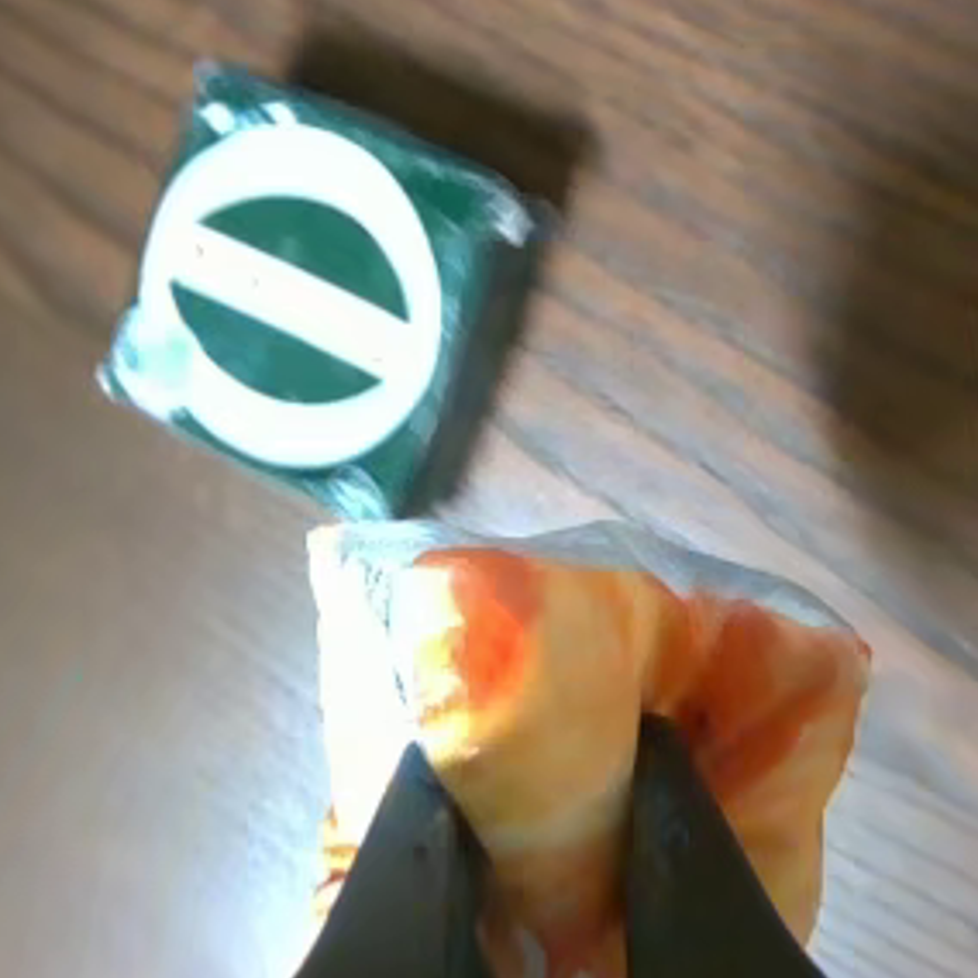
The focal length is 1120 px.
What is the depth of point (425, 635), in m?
0.082
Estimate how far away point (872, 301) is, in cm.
18.0
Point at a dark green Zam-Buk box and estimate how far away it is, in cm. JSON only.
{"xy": [335, 232], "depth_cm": 18.4}
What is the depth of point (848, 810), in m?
0.188
